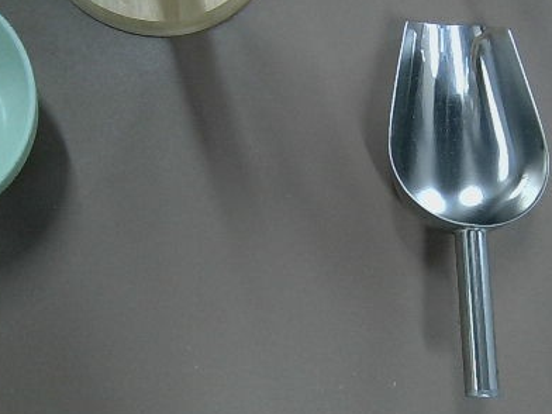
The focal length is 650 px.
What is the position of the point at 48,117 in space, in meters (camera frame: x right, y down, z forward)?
(-0.136, -0.054, 0.405)

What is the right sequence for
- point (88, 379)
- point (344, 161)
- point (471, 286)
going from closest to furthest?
1. point (471, 286)
2. point (88, 379)
3. point (344, 161)

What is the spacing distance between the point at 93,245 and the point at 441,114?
0.225 m

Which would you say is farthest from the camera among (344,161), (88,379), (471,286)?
(344,161)

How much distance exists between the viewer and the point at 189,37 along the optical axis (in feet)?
1.375

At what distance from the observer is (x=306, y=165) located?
1.347 feet

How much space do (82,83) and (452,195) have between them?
9.25 inches

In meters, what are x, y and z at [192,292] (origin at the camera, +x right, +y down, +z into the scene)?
(-0.050, 0.051, 0.394)

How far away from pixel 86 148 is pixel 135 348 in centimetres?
12.4

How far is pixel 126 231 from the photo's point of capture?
397 millimetres

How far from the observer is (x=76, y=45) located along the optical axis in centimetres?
41.4

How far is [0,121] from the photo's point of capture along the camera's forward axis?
38.6 centimetres

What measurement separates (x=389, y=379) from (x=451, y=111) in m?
0.169

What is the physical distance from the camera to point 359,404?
0.389 m

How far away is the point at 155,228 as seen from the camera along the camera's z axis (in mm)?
398

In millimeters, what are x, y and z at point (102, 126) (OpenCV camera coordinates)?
(-105, -49, 407)

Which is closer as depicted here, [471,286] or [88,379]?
[471,286]

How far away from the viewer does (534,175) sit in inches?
14.82

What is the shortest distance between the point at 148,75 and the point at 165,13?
1.54 inches

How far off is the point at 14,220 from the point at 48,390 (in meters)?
0.102

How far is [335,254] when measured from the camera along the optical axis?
40.2 centimetres

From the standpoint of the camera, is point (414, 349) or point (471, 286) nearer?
point (471, 286)
